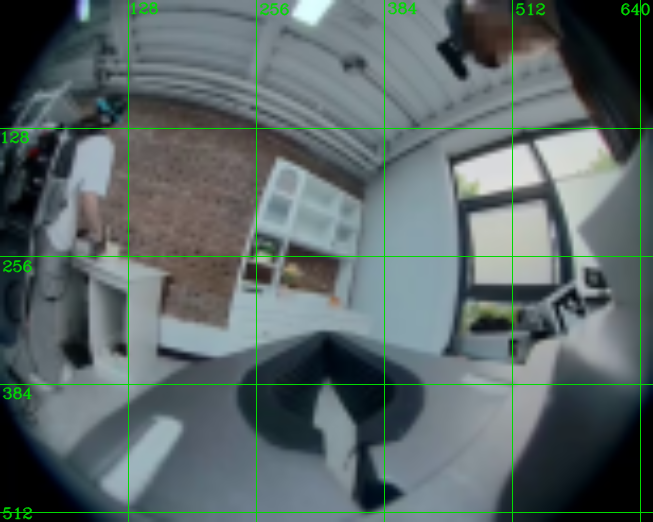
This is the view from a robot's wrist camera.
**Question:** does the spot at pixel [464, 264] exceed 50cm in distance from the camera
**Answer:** yes

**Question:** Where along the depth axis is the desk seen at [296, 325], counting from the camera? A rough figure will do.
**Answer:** 84cm

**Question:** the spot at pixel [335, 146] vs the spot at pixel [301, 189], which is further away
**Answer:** the spot at pixel [335, 146]

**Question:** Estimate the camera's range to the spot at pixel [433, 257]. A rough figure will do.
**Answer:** 119cm

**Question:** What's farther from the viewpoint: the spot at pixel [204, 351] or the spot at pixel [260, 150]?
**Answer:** the spot at pixel [260, 150]

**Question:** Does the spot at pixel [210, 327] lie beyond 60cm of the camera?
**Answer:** yes

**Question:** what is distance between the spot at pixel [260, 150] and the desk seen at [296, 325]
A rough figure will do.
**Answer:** 174cm

